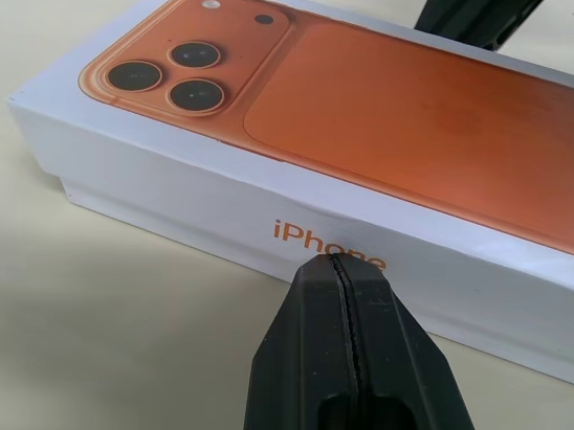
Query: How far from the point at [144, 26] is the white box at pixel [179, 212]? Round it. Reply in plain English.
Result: Looks like 6 cm.
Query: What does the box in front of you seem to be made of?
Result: Smooth coated cardboard
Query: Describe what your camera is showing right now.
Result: A white iPhone box with a picture of an orange phone on top lies on a pale surface, with black gripper fingers at the edges of the view.
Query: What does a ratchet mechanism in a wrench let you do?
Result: It lets you keep turning a fastener in one direction without taking the wrench off between strokes.
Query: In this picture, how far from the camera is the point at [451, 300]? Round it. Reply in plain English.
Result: Approximately 10 cm.
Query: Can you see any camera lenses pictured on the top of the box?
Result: Yes, camera lenses are pictured on the top of the box.
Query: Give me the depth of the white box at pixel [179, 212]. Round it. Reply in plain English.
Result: It's 11 cm away.
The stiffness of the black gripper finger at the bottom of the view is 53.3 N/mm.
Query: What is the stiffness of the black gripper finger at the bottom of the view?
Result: Its stiffness is 53.3 N/mm.
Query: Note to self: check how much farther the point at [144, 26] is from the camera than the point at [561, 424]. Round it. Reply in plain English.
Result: The point at [144, 26] is 2 cm farther back.
